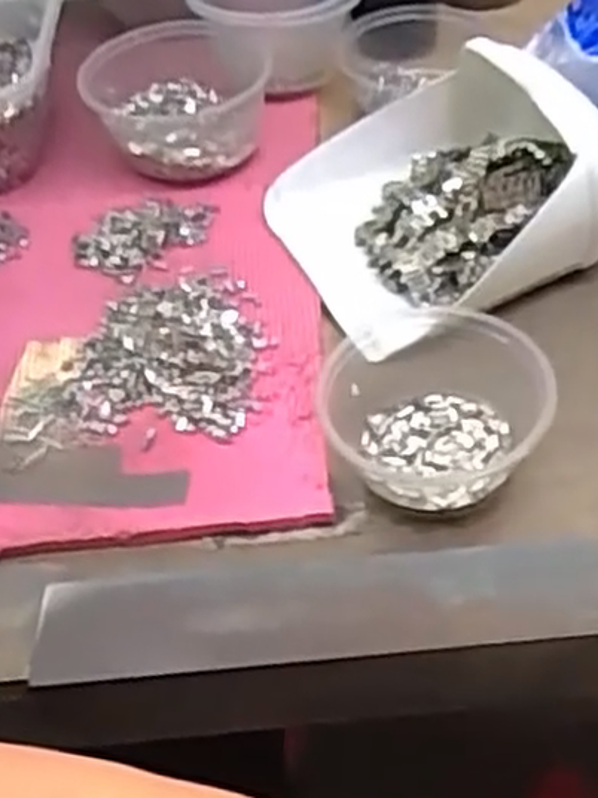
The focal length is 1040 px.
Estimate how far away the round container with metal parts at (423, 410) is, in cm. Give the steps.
Edge pixels: (316, 407), (556, 407)
Real size ≈ 11.7 cm
Size in the image = 556 - 316 = 240 px
Distance from the camera = focal length · real size / size in the image = 1040 · 11.7 / 240 = 50.7 cm
